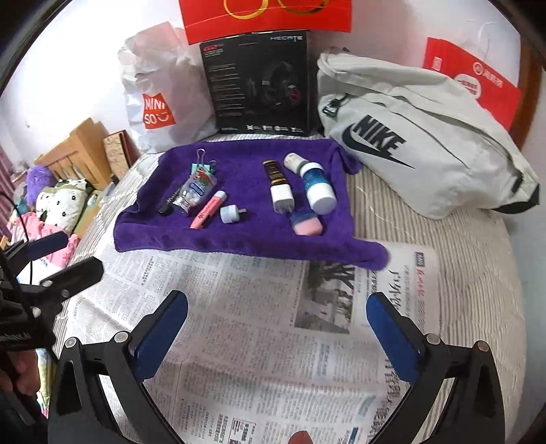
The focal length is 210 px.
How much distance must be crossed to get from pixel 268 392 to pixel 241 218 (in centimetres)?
22.4

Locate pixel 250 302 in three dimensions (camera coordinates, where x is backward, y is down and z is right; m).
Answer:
(-0.228, 0.079, -0.030)

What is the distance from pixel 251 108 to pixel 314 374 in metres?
0.464

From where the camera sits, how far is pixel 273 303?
0.741ft

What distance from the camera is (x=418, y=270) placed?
21.8 cm

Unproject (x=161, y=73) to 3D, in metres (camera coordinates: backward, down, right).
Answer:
(-0.261, -0.297, -0.216)

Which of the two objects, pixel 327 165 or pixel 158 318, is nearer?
pixel 158 318

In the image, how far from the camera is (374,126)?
0.271 meters

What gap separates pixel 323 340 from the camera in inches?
7.68

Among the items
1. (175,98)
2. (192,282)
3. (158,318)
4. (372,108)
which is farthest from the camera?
(175,98)

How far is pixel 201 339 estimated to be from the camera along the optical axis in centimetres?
20.2

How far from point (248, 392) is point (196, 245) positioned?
0.189 m

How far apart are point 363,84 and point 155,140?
455 millimetres

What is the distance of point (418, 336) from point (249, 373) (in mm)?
173

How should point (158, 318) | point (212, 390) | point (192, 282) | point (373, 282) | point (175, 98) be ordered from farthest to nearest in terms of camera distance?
point (175, 98) > point (192, 282) > point (373, 282) > point (212, 390) > point (158, 318)

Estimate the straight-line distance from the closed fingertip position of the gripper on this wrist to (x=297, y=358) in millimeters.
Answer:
110

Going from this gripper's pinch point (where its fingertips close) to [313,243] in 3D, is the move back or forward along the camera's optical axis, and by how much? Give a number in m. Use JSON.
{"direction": "forward", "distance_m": 0.097}

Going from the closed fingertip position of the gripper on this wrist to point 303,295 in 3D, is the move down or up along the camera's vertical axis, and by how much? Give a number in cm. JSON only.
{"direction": "down", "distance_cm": 3.4}

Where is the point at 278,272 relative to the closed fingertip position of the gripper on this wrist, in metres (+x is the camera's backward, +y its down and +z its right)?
(-0.119, 0.011, 0.000)

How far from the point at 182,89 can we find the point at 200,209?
260 millimetres

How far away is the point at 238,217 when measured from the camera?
0.283 metres

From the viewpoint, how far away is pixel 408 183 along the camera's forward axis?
0.864 feet

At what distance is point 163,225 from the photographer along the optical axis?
0.300 meters

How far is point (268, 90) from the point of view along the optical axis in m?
0.344

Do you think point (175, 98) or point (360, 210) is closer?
point (360, 210)

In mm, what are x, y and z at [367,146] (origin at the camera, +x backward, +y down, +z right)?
(-300, -141, 146)
